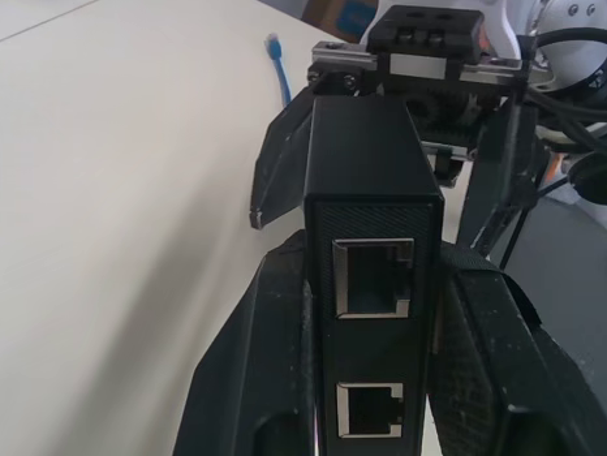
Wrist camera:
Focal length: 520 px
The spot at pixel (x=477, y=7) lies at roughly 6.5 inches from the camera.
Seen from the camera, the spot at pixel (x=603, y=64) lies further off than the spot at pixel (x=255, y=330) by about 8.3 inches.
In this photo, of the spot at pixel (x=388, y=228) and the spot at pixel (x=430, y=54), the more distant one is the spot at pixel (x=430, y=54).
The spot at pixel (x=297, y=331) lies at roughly 2.7 inches from the camera.
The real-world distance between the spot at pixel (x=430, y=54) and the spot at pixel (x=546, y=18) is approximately 5.8 inches.
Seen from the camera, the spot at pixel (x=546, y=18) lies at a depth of 10.1 inches.
